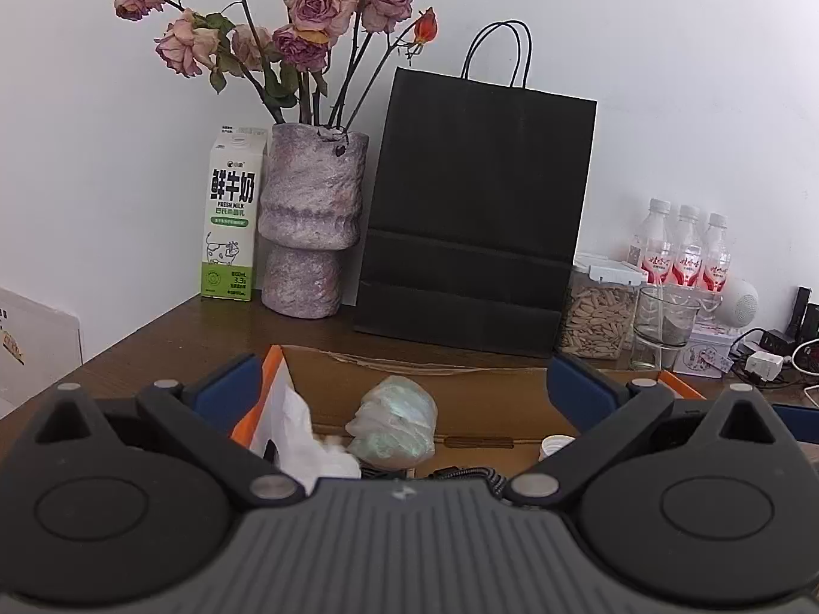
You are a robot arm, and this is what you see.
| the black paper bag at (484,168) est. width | 10 in. |
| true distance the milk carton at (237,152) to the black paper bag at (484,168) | 12 in. |
